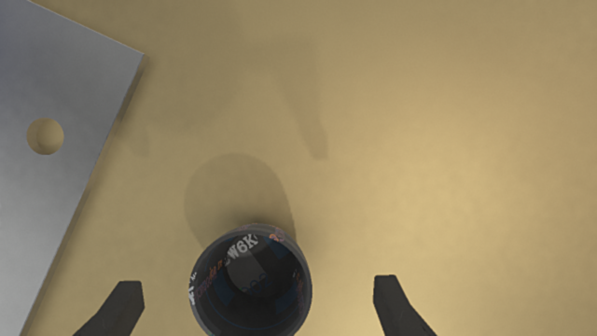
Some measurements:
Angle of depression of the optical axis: 88°
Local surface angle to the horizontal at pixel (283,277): 0°
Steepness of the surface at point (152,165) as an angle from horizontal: 0°
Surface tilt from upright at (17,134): 90°
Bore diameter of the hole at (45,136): 22 millimeters
